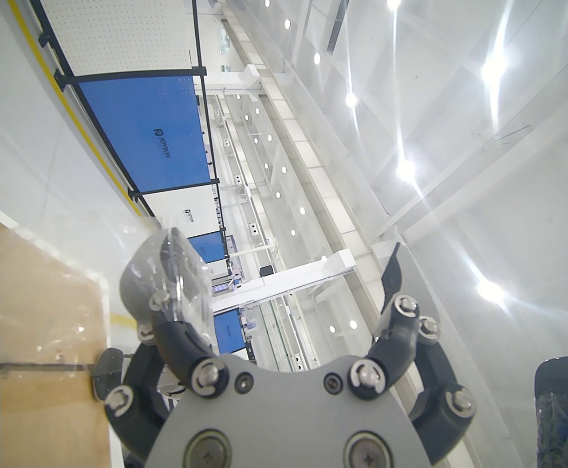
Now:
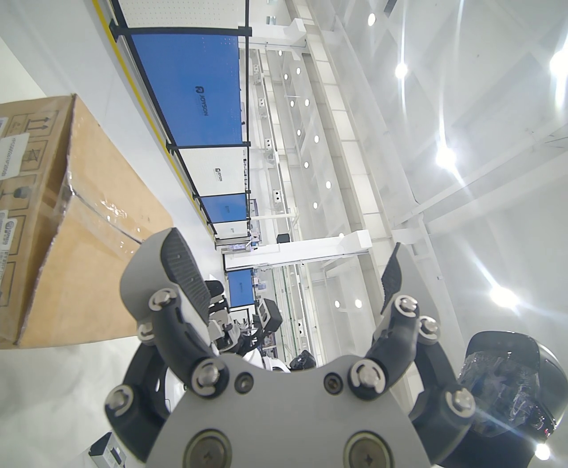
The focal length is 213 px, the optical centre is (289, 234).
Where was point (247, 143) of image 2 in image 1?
[216, 180]
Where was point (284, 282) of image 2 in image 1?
[274, 316]
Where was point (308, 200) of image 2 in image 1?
[285, 229]
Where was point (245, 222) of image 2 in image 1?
[224, 261]
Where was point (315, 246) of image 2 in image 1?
[300, 274]
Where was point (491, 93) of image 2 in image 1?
[437, 105]
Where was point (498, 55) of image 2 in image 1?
[439, 69]
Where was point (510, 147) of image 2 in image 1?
[465, 150]
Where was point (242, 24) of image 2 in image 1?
[195, 64]
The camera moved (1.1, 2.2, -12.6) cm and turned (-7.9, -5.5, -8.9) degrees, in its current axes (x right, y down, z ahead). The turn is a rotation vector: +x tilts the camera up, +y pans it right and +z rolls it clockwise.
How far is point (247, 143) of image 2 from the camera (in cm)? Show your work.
Match in image 1: (216, 180)
Lens distortion: small
Corrected for the turn = (216, 180) rotated by (7.9, 5.5, 8.9) degrees = (247, 140)
Shift in y = 140 - 143 = -3 px, too small to triangulate
Estimated depth: about 299.7 cm
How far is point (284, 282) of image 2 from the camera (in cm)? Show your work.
Match in image 1: (274, 316)
Lens distortion: small
Corrected for the turn = (274, 316) rotated by (7.9, 5.5, 8.9) degrees = (285, 282)
Shift in x = 285 - 284 = 1 px, too small to triangulate
Estimated depth: about 749.6 cm
